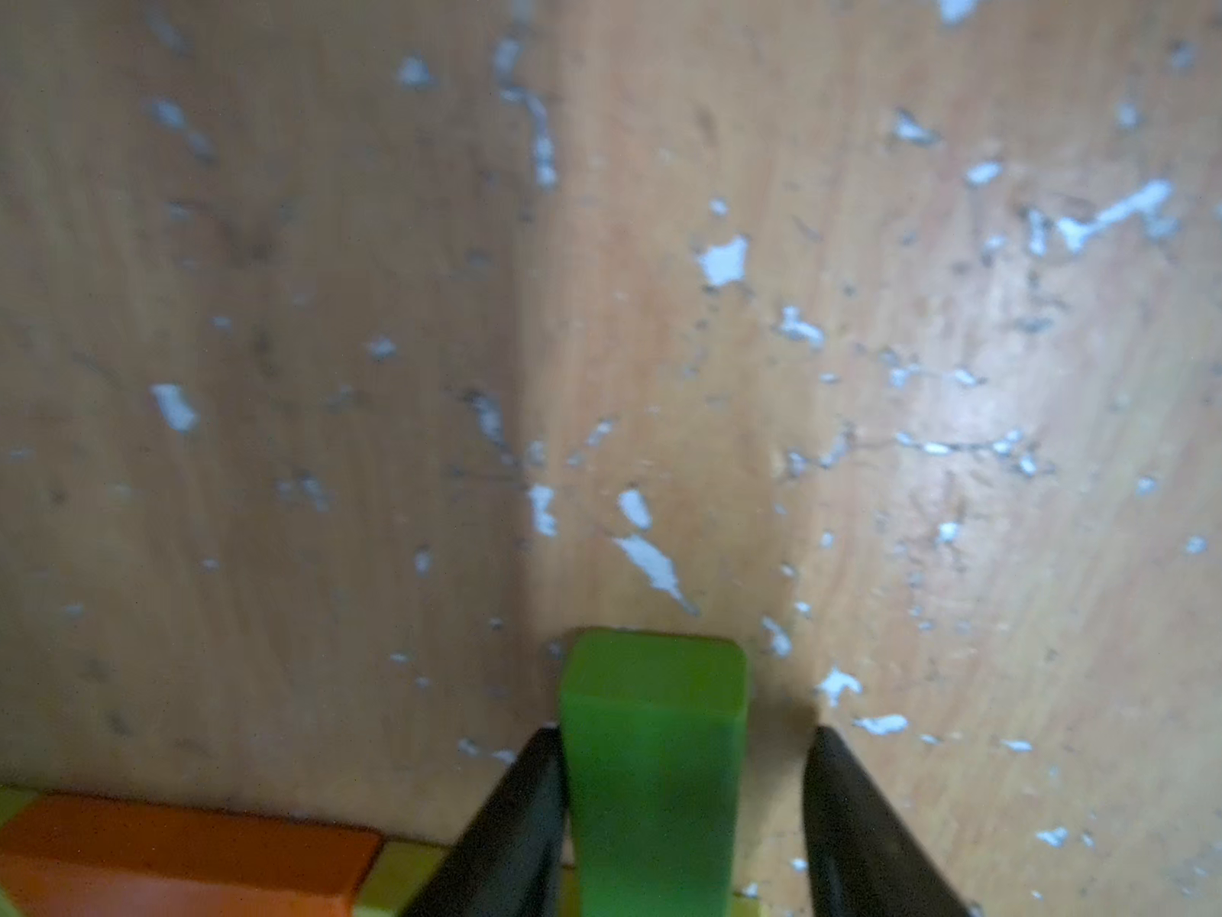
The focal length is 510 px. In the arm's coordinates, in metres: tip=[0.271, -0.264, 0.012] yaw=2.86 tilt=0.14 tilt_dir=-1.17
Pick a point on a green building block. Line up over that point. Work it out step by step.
Green building block: at (654, 763)
Where the gripper would land: (677, 755)
Gap right in the image ≈ -0.003 m
Gap up in the image ≈ 0.010 m
Image right, in the arm's axes = (cos(yaw), sin(yaw)) = (cos(2.86), sin(2.86)) = (-0.961, 0.278)
Image up, in the arm's axes = (-sin(yaw), cos(yaw)) = (-0.278, -0.961)
Move = gap right × image right + gap up × image up = -0.003 × (-0.961, 0.278) + 0.010 × (-0.278, -0.961) = (0.000, -0.010) m
New position = tip + move = (0.271, -0.264) + (0.000, -0.010) = (0.271, -0.274) m
Length of the move = √(0.000² + (-0.010)²) = 0.010 m
Already lined up (within 0.02 m)? 0.010 < 0.02, so yes
